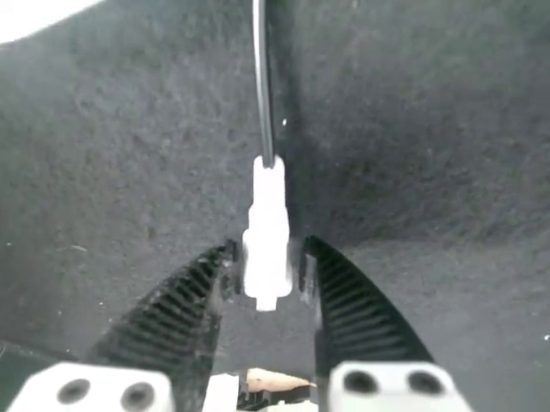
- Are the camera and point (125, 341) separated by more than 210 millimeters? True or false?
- false
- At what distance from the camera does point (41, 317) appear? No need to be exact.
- It's 177 millimeters away.
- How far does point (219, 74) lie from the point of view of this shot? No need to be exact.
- Estimated at 92 millimeters.
